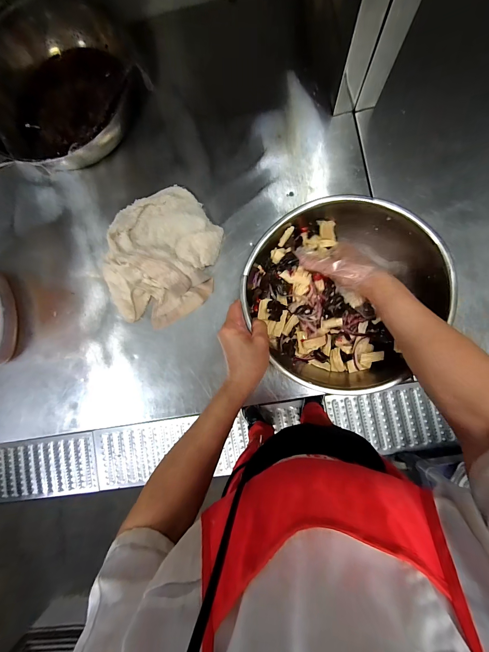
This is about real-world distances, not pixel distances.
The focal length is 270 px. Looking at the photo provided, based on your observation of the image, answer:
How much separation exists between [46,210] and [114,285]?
0.207 meters

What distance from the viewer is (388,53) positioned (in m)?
0.388

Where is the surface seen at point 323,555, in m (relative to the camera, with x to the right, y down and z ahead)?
(0.058, 0.167, 0.198)

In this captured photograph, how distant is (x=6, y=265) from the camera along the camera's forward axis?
1.730 ft

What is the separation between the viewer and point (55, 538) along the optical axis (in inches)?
46.22

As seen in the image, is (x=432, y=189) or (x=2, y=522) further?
(x=2, y=522)

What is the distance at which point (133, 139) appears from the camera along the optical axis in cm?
55.3

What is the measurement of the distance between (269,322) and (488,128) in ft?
1.660

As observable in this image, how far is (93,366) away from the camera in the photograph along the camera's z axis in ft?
1.649

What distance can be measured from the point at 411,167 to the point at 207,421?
547 mm

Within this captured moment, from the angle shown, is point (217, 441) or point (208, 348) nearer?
point (217, 441)

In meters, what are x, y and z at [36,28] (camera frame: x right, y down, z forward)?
(-0.341, -0.488, 0.446)

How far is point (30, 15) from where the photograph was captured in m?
0.435

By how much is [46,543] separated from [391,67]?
6.042ft

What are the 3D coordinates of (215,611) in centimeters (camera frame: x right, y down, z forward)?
(-1.9, 18.7, 17.8)

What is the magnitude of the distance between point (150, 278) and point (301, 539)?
42.5 centimetres

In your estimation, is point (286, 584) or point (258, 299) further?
point (258, 299)

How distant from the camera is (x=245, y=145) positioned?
0.506 meters

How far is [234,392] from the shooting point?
13.86 inches

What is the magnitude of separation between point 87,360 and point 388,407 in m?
1.146

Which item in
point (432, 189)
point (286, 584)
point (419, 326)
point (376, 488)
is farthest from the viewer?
point (432, 189)

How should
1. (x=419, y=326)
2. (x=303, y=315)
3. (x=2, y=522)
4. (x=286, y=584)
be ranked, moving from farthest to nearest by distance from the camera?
(x=2, y=522), (x=303, y=315), (x=419, y=326), (x=286, y=584)

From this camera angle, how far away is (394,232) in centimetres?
41.8
